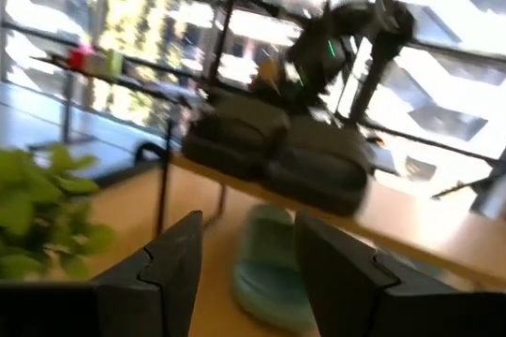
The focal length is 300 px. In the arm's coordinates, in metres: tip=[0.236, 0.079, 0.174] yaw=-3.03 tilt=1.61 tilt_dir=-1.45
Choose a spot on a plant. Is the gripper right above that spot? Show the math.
Plant: at (5, 225)
Going straight down, the gripper lands at: (213, 333)
Error right in the picture ≈ -0.123 m
Error up in the picture ≈ 0.056 m
Picture right, in the arm's axes = (cos(yaw), sin(yaw)) = (cos(-3.03), sin(-3.03)) = (-0.994, -0.111)
Picture up, in the arm's axes = (-sin(yaw), cos(yaw)) = (0.111, -0.994)
Move = error right × picture right + error up × picture up = -0.123 × (-0.994, -0.111) + 0.056 × (0.111, -0.994) = (0.128, -0.042) m
Goal = tip + move = (0.236, 0.079) + (0.128, -0.042) = (0.364, 0.037) m
Distance to move = √(0.128² + (-0.042)²) = 0.135 m
Lined up (within 0.02 m)? 0.135 ≥ 0.02, so no
